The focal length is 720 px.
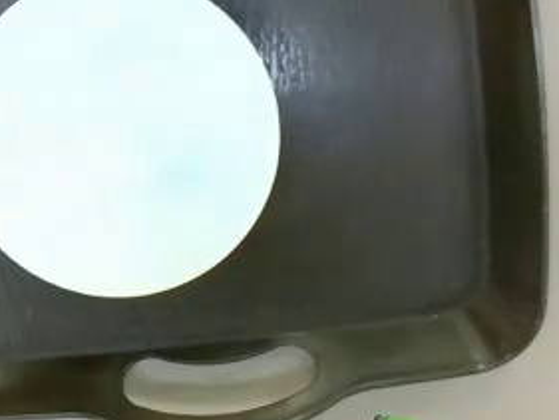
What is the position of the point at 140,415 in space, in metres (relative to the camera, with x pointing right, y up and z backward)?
(-0.058, -0.087, -0.295)

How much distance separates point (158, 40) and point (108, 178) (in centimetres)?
4.9

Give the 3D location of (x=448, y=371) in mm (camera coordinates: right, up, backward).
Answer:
(75, -69, -305)

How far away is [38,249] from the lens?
0.796 ft

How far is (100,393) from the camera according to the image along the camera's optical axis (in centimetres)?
30.1

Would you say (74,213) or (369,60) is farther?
(369,60)

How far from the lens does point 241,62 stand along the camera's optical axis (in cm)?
23.7

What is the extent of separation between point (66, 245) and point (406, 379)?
15.6 centimetres

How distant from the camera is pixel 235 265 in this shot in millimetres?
309

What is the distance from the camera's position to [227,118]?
0.239 metres

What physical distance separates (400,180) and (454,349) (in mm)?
78

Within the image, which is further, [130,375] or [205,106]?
[130,375]

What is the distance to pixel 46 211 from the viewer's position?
24.0 cm

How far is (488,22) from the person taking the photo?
0.292m

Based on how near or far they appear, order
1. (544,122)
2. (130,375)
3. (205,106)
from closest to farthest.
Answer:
(205,106) < (544,122) < (130,375)

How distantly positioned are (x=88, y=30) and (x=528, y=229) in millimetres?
196

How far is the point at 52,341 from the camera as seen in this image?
0.311 meters

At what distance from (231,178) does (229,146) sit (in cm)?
1.1

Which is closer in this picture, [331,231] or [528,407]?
[331,231]

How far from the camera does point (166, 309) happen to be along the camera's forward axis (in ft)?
1.023

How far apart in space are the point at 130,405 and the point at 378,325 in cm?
11.6

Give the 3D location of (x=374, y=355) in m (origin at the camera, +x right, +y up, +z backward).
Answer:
(0.043, -0.063, -0.314)

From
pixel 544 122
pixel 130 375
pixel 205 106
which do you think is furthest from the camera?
pixel 130 375
